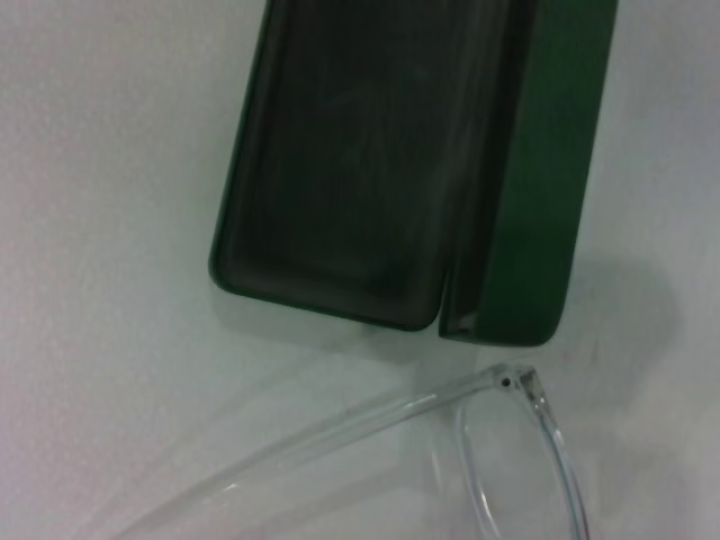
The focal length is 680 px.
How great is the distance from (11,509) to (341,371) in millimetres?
96

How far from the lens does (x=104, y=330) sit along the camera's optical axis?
0.620 feet

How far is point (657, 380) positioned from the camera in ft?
0.830

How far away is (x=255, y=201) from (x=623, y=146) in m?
0.144

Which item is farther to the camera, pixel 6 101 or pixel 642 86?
pixel 642 86

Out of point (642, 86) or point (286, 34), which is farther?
point (642, 86)

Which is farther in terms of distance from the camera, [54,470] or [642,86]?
[642,86]

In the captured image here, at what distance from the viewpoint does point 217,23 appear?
8.02 inches

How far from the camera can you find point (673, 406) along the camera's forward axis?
0.255 m

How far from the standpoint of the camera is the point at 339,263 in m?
0.192

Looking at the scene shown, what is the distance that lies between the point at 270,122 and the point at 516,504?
0.484 ft

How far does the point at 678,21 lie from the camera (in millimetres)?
262

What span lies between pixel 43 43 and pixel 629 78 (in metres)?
0.198

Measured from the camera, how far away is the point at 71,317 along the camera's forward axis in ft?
0.613

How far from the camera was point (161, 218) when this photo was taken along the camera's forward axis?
0.195 meters

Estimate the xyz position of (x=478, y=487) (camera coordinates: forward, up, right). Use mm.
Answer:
(225, -71, 36)

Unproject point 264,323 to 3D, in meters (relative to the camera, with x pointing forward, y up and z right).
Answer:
(0.203, -0.015, -0.031)

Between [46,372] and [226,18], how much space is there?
0.372 feet

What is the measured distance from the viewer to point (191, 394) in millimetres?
195

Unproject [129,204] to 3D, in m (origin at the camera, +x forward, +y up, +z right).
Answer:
(0.193, 0.019, -0.067)

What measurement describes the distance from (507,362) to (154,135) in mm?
133
